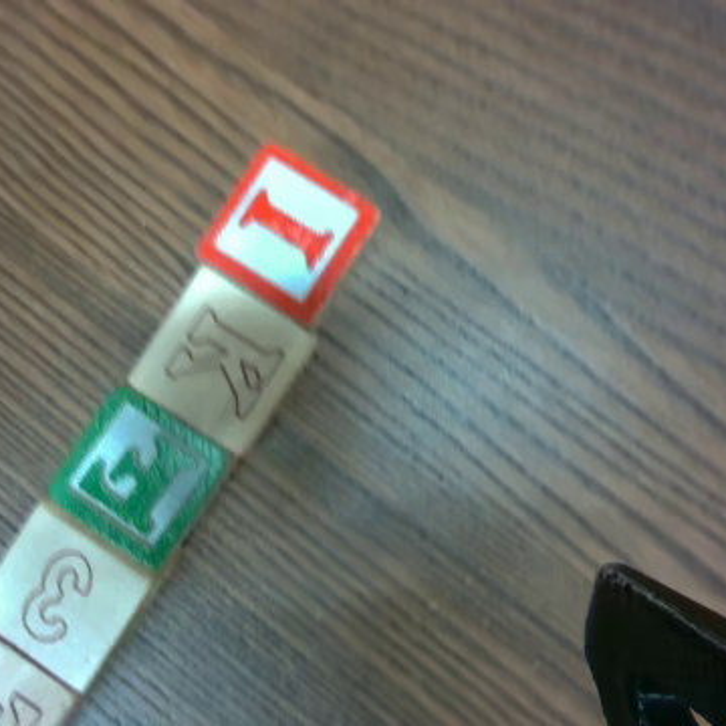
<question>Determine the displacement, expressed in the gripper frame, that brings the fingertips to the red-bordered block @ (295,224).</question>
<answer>0.5 centimetres right / 4.0 centimetres up / 6.6 centimetres forward.</answer>
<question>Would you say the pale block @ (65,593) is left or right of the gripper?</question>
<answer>Left.</answer>
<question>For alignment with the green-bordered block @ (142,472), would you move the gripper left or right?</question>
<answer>Left.</answer>
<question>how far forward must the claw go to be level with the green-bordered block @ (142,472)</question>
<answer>4.4 centimetres.</answer>
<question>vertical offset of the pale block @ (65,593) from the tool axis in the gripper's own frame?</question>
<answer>3.1 centimetres down.</answer>
